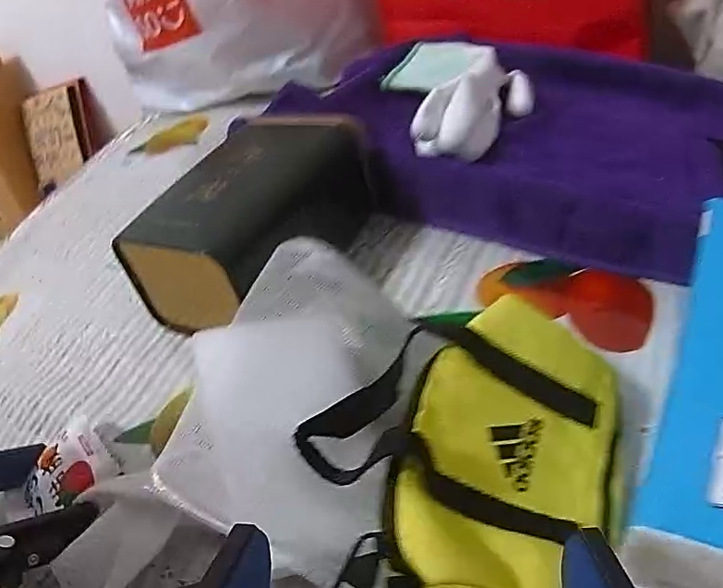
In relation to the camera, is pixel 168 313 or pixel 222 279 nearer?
pixel 222 279

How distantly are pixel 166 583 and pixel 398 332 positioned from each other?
0.13 m

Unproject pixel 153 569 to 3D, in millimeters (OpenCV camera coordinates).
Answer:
(-82, 100, 187)

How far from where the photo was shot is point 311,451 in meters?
0.15

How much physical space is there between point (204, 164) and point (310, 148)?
5.9 cm

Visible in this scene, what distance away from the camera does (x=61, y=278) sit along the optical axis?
1.204 ft

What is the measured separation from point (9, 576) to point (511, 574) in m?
0.17

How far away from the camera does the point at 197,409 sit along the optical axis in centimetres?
16.3

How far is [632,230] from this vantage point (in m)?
0.24

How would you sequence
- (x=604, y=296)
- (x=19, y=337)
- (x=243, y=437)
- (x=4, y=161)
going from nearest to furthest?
(x=243, y=437) < (x=604, y=296) < (x=19, y=337) < (x=4, y=161)

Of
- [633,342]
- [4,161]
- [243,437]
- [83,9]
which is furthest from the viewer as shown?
[4,161]

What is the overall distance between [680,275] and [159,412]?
0.25 meters

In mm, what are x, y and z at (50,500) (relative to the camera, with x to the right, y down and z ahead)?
(-136, 82, 206)

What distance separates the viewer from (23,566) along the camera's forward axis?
15.9cm

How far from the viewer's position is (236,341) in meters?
0.18

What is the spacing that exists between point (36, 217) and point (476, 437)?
462 millimetres

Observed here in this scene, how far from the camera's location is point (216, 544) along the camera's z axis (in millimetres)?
191

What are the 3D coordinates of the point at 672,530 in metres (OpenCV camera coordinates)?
(0.073, 0.054, 0.111)

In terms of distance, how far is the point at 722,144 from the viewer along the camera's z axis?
0.33 meters

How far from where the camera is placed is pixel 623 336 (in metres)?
0.23

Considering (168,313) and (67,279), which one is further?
(67,279)

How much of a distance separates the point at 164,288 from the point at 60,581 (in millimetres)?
142

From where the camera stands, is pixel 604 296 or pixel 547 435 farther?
pixel 604 296
